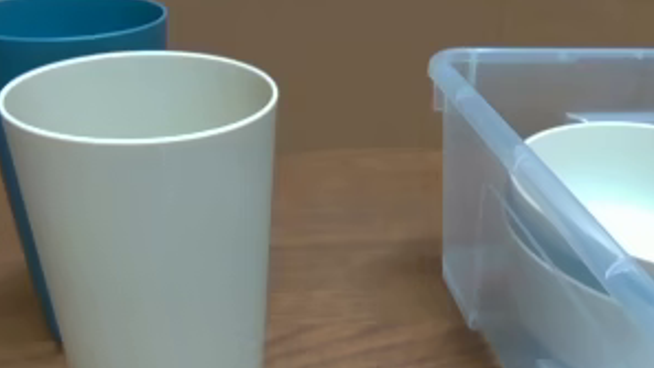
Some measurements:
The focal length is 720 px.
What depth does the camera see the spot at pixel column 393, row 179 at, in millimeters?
574
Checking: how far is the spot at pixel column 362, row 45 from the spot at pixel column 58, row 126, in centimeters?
35.9
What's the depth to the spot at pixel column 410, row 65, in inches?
23.7
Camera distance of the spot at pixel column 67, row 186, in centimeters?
22.0
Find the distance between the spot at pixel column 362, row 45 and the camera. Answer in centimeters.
59.1
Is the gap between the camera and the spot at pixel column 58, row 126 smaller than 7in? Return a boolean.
false
